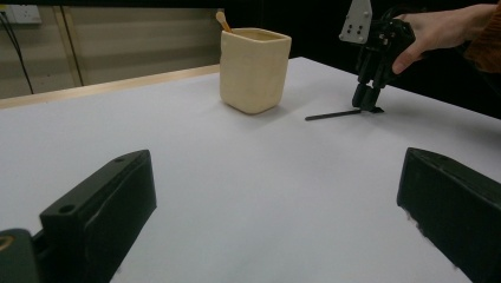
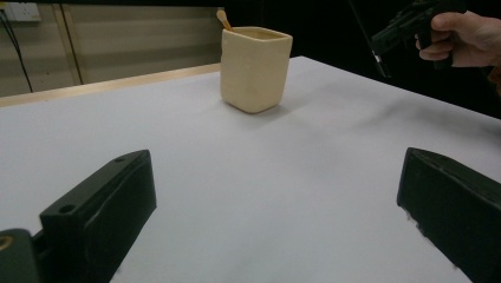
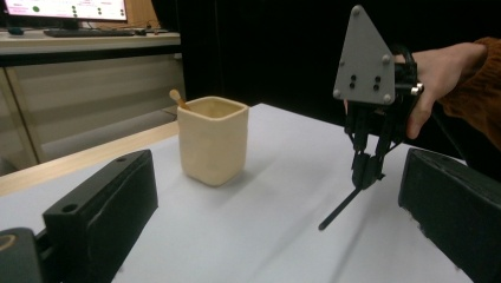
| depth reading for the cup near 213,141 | 34 centimeters. |
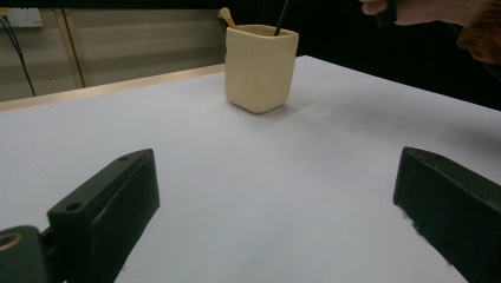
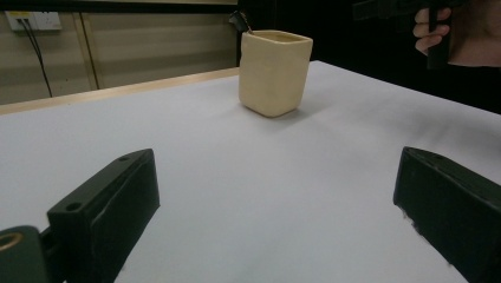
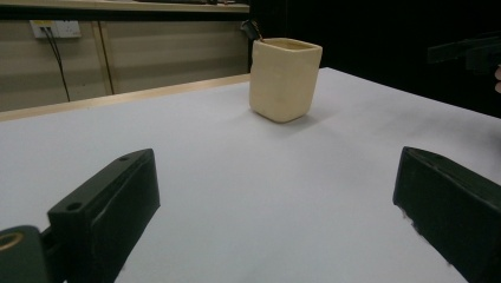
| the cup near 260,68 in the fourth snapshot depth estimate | 33 centimeters. |
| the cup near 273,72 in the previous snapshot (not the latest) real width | 10 centimeters. |
